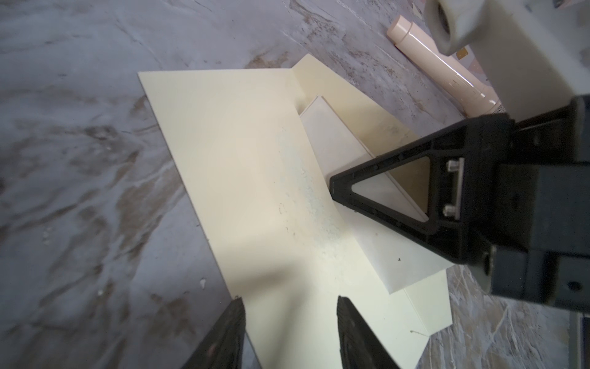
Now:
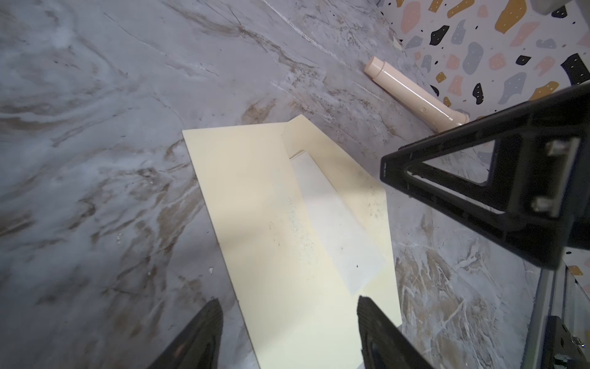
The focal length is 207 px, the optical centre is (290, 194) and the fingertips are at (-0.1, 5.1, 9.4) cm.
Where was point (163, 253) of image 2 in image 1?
[125, 259]
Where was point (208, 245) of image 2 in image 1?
[198, 244]
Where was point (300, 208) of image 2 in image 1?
[319, 182]
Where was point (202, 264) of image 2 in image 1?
[190, 274]
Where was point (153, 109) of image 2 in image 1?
[115, 42]
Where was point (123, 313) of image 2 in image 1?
[48, 365]
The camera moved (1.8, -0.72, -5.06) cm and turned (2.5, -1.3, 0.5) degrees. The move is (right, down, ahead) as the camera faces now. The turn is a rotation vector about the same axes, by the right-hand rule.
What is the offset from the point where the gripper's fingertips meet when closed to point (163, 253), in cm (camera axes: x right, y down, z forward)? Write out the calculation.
Match in image 1: (125, 259)
Lens distortion: small
Without the rotation = (125, 259) rotated by (-2.5, 1.3, -0.5) degrees = (131, 269)
Disparity in x = 131 − 163 = -32 px
Pixels from centre = 131 − 290 = -159 px
Depth = (focal length × move right − pixels from centre × move ahead) ÷ disparity = (207 × 1.8 − (-159) × (-5.06)) ÷ (-32) = (372.6 − 804.54) ÷ (-32) = -431.94 ÷ (-32) = 13.5 cm
Right of the camera ≈ -8.3 cm
Down from the camera ≈ 3.6 cm
From the fingertips = (right, down, depth) − fingertips = (-8.3, 3.6, 13.5) − (-0.1, 5.1, 9.4) = (-8.2, -1.5, 4.1) cm
Between the fingers? no
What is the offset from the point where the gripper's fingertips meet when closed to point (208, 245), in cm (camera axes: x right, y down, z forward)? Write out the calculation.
Match in image 1: (198, 244)
Lens distortion: small
Without the rotation = (198, 244) rotated by (-2.5, 1.3, -0.5) degrees = (203, 254)
Disparity in y = 254 − 245 = 9 px, too small to triangulate
Estimated depth ≈ 15.0 cm
Right of the camera ≈ -6.0 cm
Down from the camera ≈ 3.4 cm
From the fingertips = (right, down, depth) − fingertips = (-6.0, 3.4, 15.0) − (-0.1, 5.1, 9.4) = (-5.9, -1.7, 5.6) cm
Between the fingers? no
